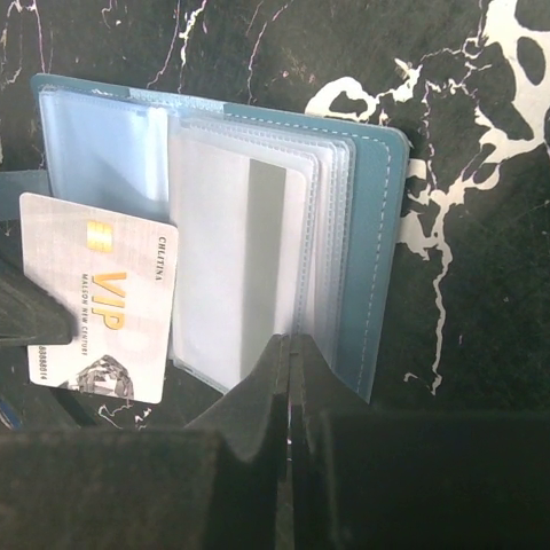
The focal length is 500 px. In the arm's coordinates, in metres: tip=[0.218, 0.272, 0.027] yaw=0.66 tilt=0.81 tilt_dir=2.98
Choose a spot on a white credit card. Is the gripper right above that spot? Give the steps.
White credit card: pixel (103, 300)
Spot straight below the gripper: (317, 327)
Offset right in the image ≈ -0.076 m
Offset up in the image ≈ 0.000 m
Image right, in the arm's axes = (cos(yaw), sin(yaw)) = (cos(0.66), sin(0.66)) = (0.790, 0.613)
Image up, in the arm's axes = (-sin(yaw), cos(yaw)) = (-0.613, 0.790)
Move = offset right * image right + offset up * image up = -0.076 * (0.790, 0.613) + 0.000 * (-0.613, 0.790) = (-0.060, -0.047) m
New position = tip + move = (0.218, 0.272) + (-0.060, -0.047) = (0.158, 0.225) m
Distance to move = sqrt((-0.060)^2 + (-0.047)^2) = 0.076 m
Lined up (within 0.02 m)? 0.076 >= 0.02, so no
